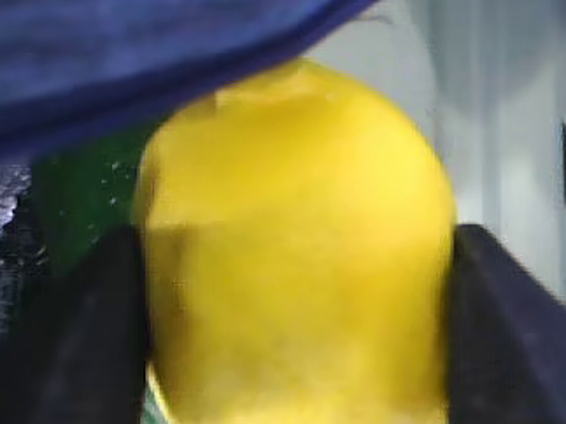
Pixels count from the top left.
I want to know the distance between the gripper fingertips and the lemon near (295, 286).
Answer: 1.9 centimetres
